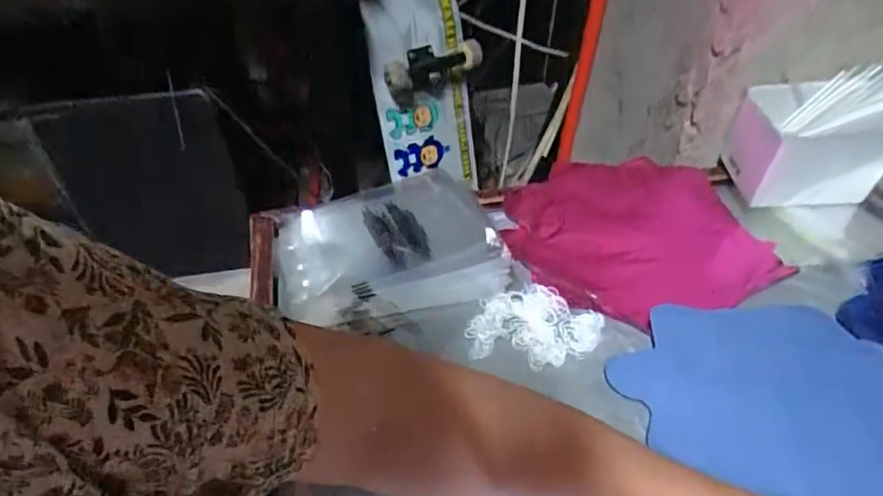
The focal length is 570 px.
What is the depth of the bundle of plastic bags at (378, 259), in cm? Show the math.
Edge pixels: (277, 295), (496, 233)
Real size ≈ 21.6 cm
Size in pixels = √((496 - 277)² + (295 - 233)²) = 228 px
Distance from the camera = focal length · real size / size in pixels = 570 · 21.6 / 228 = 54.0 cm
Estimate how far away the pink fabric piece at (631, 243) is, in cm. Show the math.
Edge pixels: (504, 200), (795, 269)
Real size ≈ 30.4 cm
Size in pixels = √((795 - 504)² + (269 - 200)²) = 299 px
Distance from the camera = focal length · real size / size in pixels = 570 · 30.4 / 299 = 58.0 cm
